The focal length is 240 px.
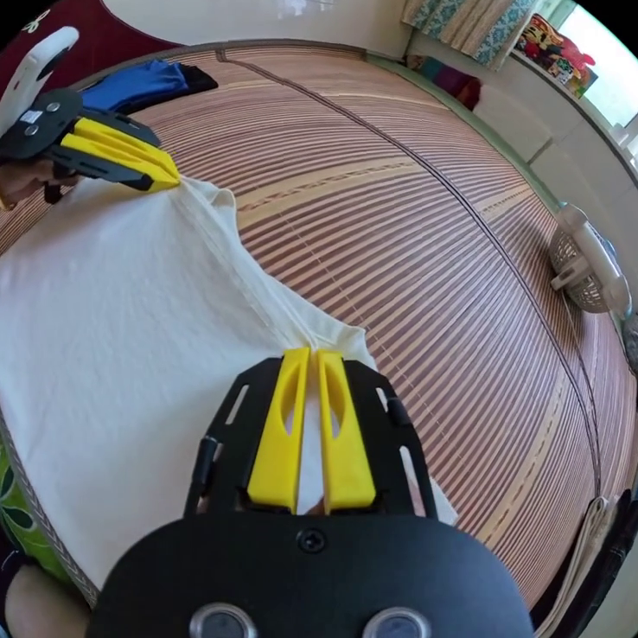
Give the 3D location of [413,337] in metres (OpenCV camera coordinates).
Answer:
(0.127, 0.023, 0.311)

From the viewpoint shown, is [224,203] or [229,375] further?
[224,203]

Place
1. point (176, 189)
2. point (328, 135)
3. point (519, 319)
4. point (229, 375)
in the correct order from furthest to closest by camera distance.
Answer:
point (328, 135)
point (519, 319)
point (176, 189)
point (229, 375)

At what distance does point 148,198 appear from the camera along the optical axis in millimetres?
279

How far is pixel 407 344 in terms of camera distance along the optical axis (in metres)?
0.305

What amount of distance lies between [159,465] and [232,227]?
0.287 meters

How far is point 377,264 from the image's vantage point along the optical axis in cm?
34.1

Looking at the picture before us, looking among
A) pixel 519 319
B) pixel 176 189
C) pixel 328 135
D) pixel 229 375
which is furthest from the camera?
pixel 328 135

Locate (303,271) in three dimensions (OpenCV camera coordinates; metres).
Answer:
(-0.020, -0.061, 0.307)

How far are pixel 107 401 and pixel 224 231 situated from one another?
24.2cm

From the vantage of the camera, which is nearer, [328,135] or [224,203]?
[224,203]

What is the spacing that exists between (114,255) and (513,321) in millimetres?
673

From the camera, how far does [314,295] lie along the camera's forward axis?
0.978ft

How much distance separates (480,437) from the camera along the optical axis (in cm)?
28.1

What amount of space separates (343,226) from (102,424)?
0.415m

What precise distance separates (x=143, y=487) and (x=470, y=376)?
1.482 ft

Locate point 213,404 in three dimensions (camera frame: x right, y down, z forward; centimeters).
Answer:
(-11.0, 8.6, 22.6)

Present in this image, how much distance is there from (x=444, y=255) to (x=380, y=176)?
0.647ft

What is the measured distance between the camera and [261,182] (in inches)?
13.84

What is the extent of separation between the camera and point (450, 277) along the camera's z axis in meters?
0.376

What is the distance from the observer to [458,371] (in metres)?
0.311

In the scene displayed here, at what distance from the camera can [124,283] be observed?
0.799 feet

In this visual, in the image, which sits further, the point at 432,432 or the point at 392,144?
the point at 392,144
